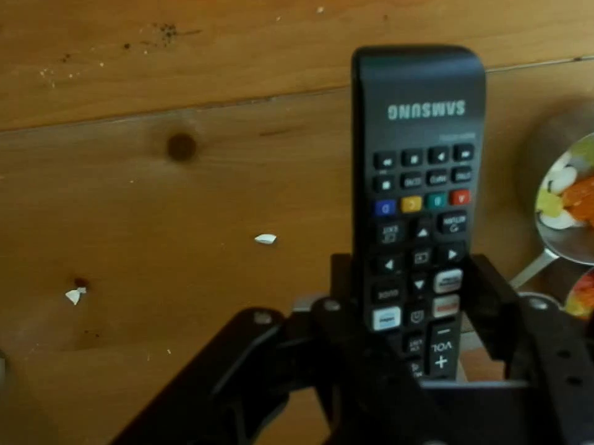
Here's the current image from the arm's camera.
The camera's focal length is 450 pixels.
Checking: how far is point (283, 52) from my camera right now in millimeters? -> 253
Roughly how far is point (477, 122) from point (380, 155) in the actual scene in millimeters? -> 31
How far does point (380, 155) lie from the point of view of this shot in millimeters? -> 128
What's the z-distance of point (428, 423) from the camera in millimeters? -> 73
